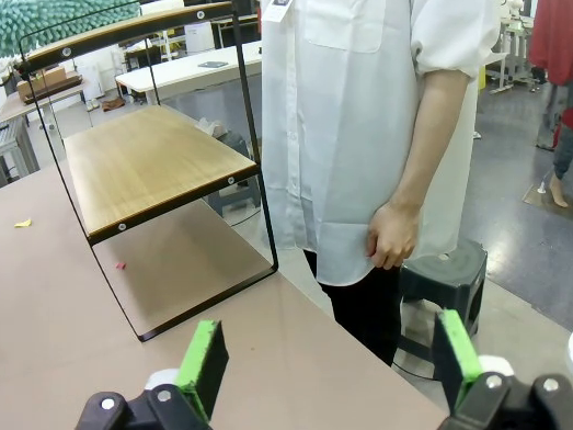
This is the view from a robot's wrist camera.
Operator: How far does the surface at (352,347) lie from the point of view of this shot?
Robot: Its depth is about 41.4 centimetres.
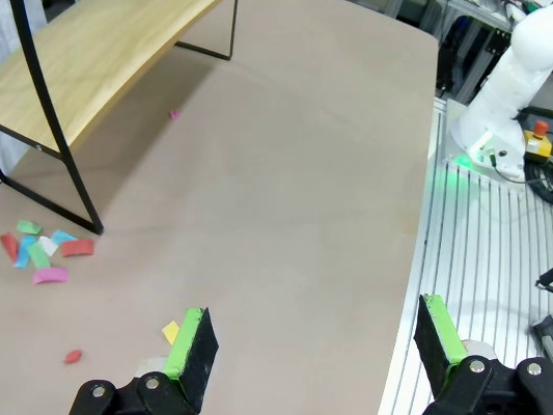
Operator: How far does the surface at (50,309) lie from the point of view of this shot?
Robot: Its depth is about 38.8 centimetres.
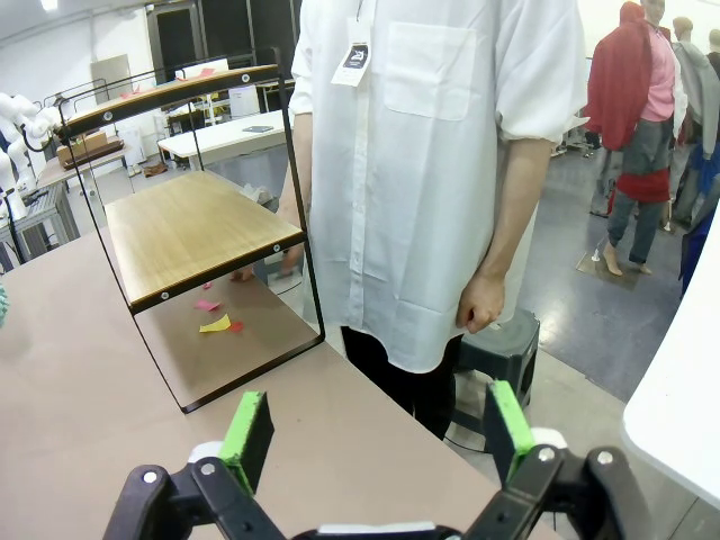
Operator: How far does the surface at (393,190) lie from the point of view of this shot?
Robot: Its depth is about 50.4 centimetres.
